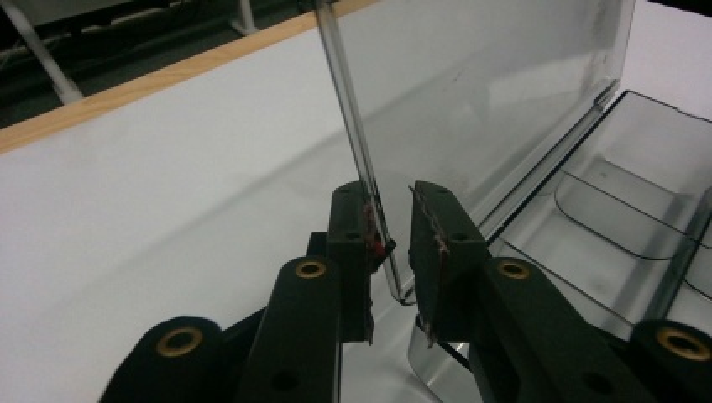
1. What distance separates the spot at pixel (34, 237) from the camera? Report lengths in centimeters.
Measured from the camera, the spot at pixel (34, 237) is 18.4 cm away.
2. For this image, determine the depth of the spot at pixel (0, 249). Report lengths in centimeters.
From the lens, the spot at pixel (0, 249) is about 18.0 cm away.
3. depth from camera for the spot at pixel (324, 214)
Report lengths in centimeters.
The distance between the lens and the spot at pixel (324, 214) is 19.6 cm.
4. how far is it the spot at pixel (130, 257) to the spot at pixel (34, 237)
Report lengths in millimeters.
The Euclidean distance from the spot at pixel (130, 257) to the spot at pixel (34, 237) measures 54 mm.
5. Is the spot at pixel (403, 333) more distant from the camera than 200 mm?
Nope
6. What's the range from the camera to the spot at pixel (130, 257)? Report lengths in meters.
The spot at pixel (130, 257) is at a depth of 0.178 m.
